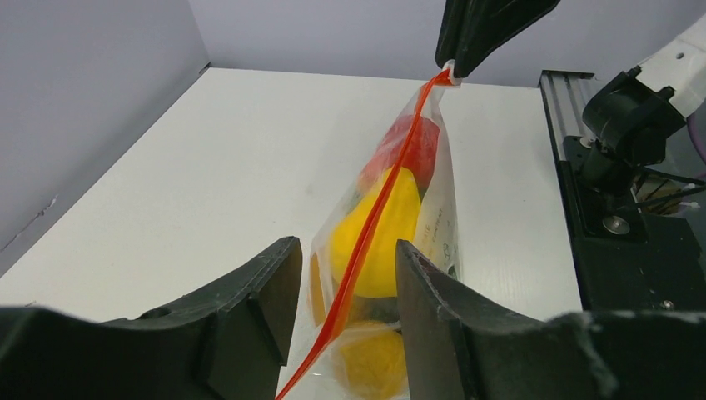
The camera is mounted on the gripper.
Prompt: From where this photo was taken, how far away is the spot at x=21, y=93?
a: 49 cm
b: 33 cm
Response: a

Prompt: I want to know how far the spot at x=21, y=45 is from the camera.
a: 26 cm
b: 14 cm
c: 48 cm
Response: c

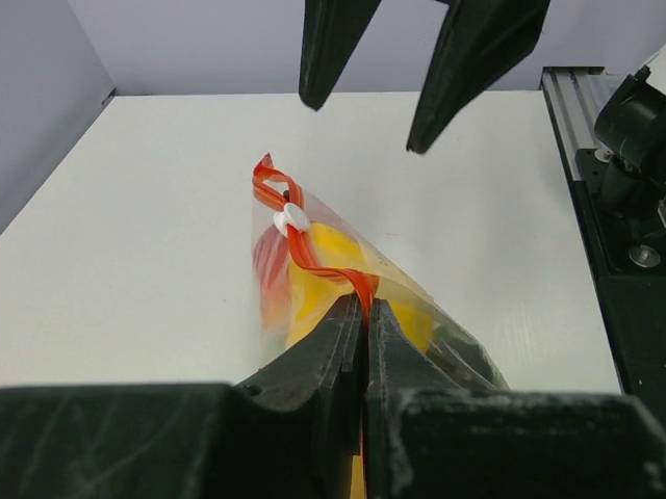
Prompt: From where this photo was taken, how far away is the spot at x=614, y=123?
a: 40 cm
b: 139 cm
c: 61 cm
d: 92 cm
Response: a

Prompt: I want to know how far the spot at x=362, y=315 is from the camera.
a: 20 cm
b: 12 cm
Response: b

